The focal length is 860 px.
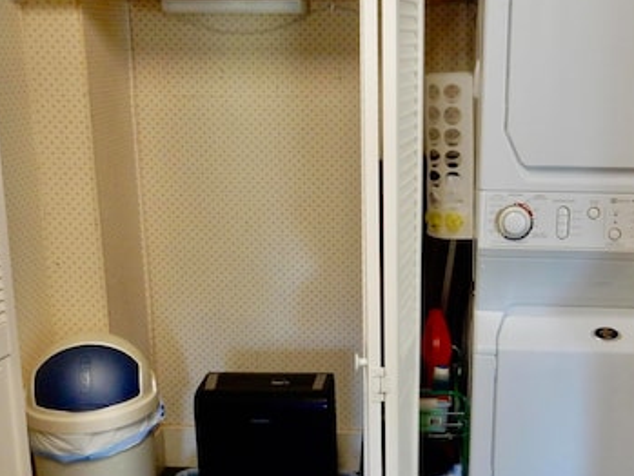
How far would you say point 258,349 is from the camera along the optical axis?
3062 millimetres

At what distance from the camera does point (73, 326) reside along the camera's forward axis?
2.78 m

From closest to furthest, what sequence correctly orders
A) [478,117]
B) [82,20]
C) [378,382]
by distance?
1. [378,382]
2. [478,117]
3. [82,20]

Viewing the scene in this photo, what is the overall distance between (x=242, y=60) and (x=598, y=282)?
1.35 meters

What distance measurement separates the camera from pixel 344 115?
111 inches

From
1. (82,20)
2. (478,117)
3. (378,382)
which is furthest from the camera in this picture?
(82,20)

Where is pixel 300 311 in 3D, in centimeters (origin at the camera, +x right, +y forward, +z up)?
(-5, 300, -25)

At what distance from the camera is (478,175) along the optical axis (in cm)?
211

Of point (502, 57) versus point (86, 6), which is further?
point (86, 6)

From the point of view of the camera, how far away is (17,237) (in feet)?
8.33

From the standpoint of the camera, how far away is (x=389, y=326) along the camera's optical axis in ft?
5.72

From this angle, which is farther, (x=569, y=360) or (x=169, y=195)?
(x=169, y=195)

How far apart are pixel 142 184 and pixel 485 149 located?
1.36 meters

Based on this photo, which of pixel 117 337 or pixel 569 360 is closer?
pixel 569 360

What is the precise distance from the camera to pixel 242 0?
2.66 metres

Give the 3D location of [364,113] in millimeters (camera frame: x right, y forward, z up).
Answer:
(91, 1649, 237)

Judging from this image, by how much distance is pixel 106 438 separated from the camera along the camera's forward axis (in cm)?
249

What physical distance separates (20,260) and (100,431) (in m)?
0.54

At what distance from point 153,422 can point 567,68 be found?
5.15 ft

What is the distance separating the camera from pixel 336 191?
288 centimetres

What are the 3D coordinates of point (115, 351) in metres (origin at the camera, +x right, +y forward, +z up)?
(-0.58, 2.57, -0.33)

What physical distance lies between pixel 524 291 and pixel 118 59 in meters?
1.49

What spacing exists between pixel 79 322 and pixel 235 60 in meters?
0.96
